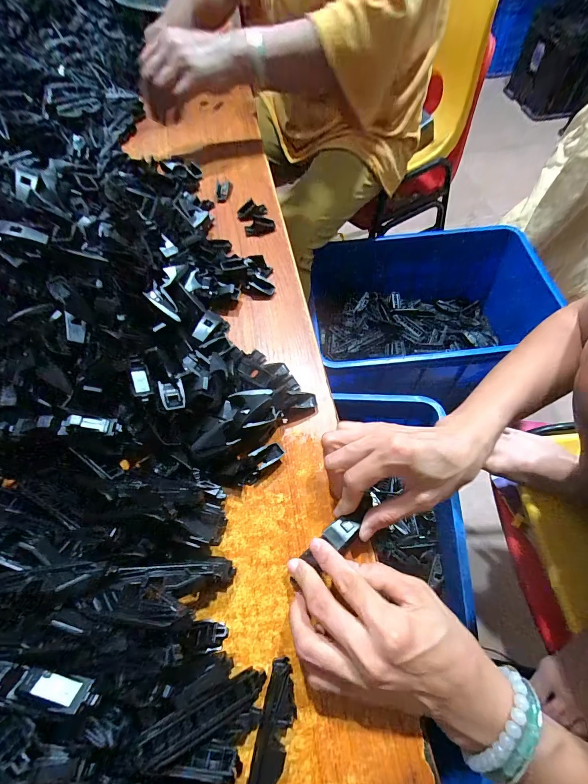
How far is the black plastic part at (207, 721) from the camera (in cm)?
19.8
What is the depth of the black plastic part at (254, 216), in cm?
44.6
